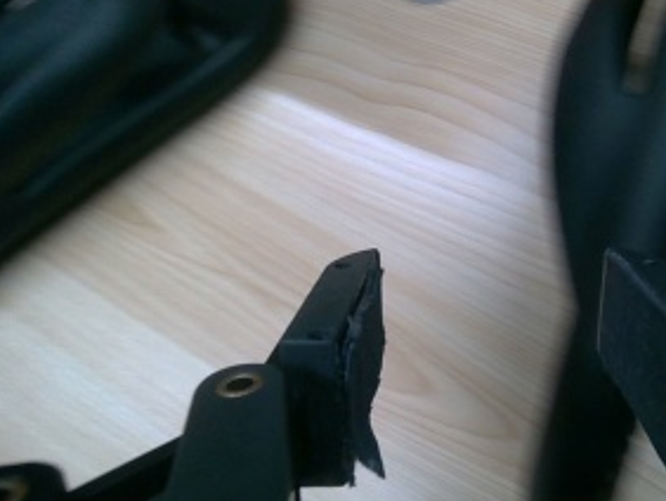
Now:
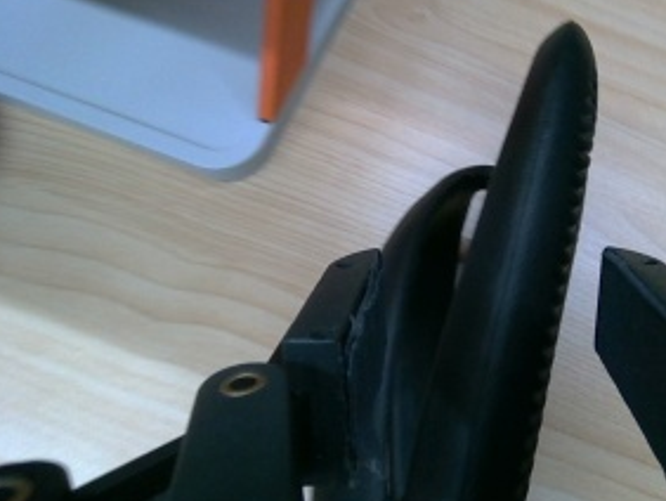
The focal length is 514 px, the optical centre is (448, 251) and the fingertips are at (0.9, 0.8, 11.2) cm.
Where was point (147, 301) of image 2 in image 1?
[363, 87]
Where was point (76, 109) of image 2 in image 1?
out of view
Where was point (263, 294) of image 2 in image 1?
[457, 87]
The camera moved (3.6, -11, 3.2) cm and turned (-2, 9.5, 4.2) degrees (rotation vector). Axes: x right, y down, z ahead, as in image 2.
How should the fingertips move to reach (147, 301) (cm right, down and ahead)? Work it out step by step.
In image 1: (363, 87)
Lens distortion: small
Corrected for the turn = (363, 87) rotated by (2, -9.5, -4.2) degrees = (257, 69)
Parallax in y = 69 - 301 = -232 px
Pixels from centre = 69 - 251 = -182 px
Depth = (focal length · move down - pixels from centre · move ahead) / parallax = (514 · (-11) - (-182) · 3.2) / (-232) = (-5654 - (-582.4)) / (-232) = -5071.6 / (-232) = 21.9 cm
Right of the camera = (x - centre x) · depth / focal length = (147 - 448) · 21.9 / 514 = -12.8 cm
Down from the camera = (y - centre y) · depth / focal length = (301 - 251) · 21.9 / 514 = 2.1 cm
Offset = (right, down, depth) - fingertips = (-12.8, 2.1, 21.9) - (0.9, 0.8, 11.2) = (-13.7, 1.3, 10.7) cm
Would the fingertips close on that exact spot? no
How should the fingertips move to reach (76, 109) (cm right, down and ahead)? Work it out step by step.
In image 1: out of view, so can't triangulate
Depth by eye ≈ 23.3 cm
Right of the camera ≈ -17.1 cm
Down from the camera ≈ -6.5 cm
Offset = (right, down, depth) - fingertips = (-17.1, -6.5, 23.3) - (0.9, 0.8, 11.2) = (-18.0, -7.3, 12.1) cm
Would the fingertips close on that exact spot? no
